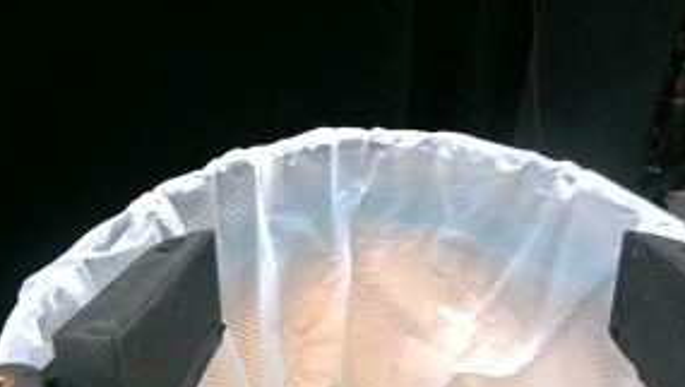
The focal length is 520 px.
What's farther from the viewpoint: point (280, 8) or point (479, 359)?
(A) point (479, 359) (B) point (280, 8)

B

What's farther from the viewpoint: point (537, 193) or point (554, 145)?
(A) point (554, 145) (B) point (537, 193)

A

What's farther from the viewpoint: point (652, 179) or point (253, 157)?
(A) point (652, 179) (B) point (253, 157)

A

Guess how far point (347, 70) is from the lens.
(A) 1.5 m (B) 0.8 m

A

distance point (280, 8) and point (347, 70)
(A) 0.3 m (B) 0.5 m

A

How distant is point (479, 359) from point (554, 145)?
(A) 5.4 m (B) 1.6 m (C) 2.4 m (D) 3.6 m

B

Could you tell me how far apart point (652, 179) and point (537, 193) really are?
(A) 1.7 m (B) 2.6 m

A

